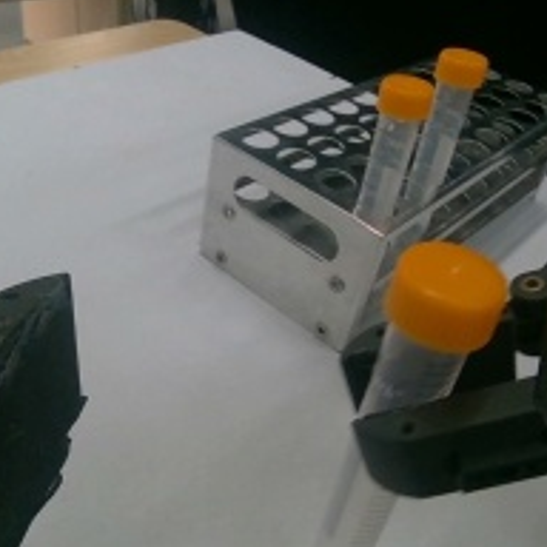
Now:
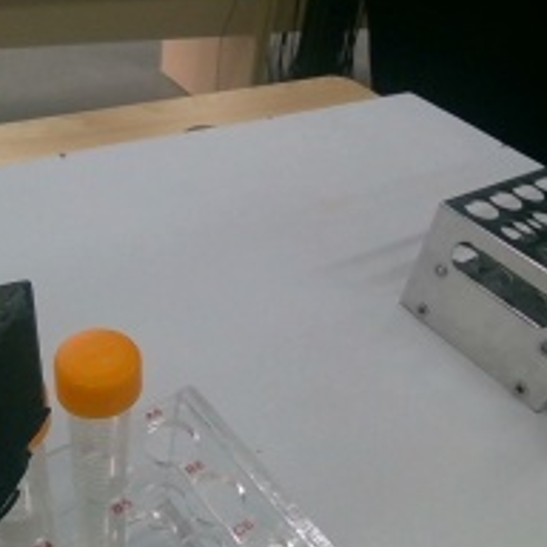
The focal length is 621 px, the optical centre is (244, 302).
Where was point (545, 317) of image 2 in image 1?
[330, 250]
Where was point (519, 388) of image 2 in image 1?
[321, 330]
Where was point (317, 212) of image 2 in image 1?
[117, 163]
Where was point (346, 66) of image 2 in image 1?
[210, 16]
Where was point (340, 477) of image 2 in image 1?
[108, 455]
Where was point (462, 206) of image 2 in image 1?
[238, 138]
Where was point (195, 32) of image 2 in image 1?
out of view
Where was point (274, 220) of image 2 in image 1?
[66, 177]
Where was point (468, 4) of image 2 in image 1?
out of view
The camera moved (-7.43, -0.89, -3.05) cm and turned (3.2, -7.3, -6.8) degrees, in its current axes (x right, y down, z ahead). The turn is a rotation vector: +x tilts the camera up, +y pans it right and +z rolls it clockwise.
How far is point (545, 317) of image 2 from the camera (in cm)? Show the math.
Match in image 1: (330, 250)
Lens distortion: small
Without the rotation = (330, 250) rotated by (-3.2, 7.3, 6.8) degrees = (416, 299)
Disparity in x = 416 − 545 = -129 px
Pixels from centre = 416 − 244 = 172 px
Depth = (focal length × move right − pixels from centre × move ahead) ÷ disparity = (621 × (-7.43) − 172 × (-3.05)) ÷ (-129) = (-4614.03 − (-524.6)) ÷ (-129) = -4089.43 ÷ (-129) = 31.7 cm
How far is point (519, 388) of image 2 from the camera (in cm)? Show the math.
Match in image 1: (321, 330)
Lens distortion: small
Without the rotation = (321, 330) rotated by (-3.2, 7.3, 6.8) degrees = (397, 380)
Disparity in x = 397 − 519 = -122 px
Pixels from centre = 397 − 244 = 153 px
Depth = (focal length × move right − pixels from centre × move ahead) ÷ disparity = (621 × (-7.43) − 153 × (-3.05)) ÷ (-122) = (-4614.03 − (-466.65)) ÷ (-122) = -4147.38 ÷ (-122) = 34.0 cm
